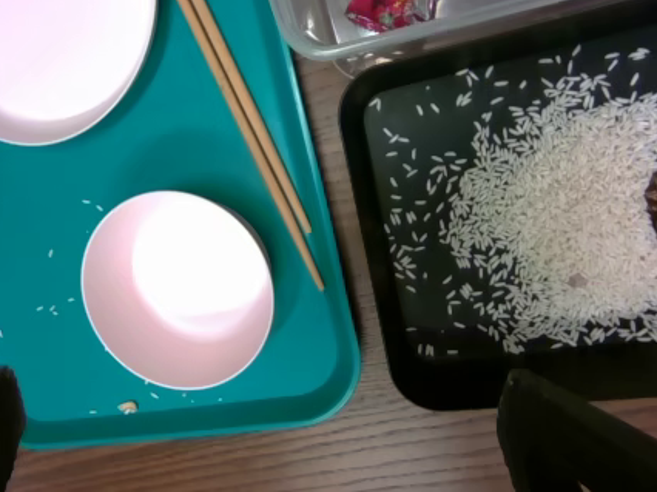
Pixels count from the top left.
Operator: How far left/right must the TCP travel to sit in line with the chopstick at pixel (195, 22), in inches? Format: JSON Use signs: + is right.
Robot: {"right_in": -1.6}
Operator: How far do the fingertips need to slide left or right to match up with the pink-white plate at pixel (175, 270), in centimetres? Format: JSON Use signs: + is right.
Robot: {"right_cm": -5.7}
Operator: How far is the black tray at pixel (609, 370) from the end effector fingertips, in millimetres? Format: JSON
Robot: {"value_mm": 265}
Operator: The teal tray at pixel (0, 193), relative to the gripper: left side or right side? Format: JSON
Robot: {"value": "left"}
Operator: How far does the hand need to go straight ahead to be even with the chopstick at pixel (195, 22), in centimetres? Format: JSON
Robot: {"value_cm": 25.1}
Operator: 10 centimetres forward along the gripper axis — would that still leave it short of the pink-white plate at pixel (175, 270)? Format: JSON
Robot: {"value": true}
